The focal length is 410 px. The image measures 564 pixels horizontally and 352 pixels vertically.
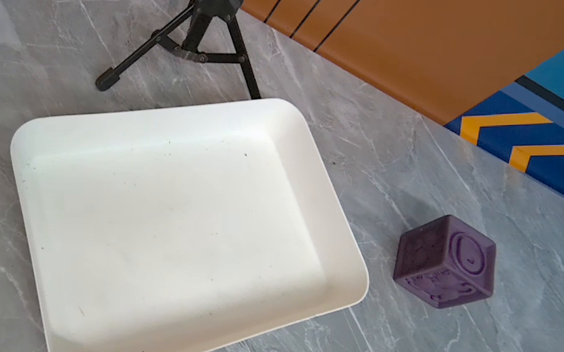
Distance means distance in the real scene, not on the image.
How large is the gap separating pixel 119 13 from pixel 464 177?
0.442 metres

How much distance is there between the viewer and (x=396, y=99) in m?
0.587

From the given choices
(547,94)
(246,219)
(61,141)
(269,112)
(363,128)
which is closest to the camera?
(61,141)

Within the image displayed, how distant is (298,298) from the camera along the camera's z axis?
0.385 meters

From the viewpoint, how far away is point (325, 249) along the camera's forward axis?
40.9 centimetres

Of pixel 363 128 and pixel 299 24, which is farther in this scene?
pixel 299 24

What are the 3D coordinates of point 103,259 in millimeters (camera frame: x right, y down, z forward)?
(-139, 61, 298)

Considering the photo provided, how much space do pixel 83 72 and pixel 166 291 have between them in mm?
208

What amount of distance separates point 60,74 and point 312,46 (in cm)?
33.6

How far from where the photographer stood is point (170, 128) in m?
0.366

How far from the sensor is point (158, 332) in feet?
0.982

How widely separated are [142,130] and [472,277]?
320 millimetres

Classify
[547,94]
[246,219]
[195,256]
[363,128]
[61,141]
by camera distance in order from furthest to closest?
[547,94]
[363,128]
[246,219]
[195,256]
[61,141]

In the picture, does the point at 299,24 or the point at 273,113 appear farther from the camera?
the point at 299,24

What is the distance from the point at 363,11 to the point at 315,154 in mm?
216

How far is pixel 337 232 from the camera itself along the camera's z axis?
402 millimetres

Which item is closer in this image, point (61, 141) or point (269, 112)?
point (61, 141)

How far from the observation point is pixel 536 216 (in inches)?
24.89

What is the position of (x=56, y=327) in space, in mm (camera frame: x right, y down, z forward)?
(-159, 101, 257)

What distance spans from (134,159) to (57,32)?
14.3 cm

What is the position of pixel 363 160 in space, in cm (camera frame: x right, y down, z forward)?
(8.0, -1.4, 50.9)

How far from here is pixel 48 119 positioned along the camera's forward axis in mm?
280

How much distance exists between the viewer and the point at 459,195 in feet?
1.870
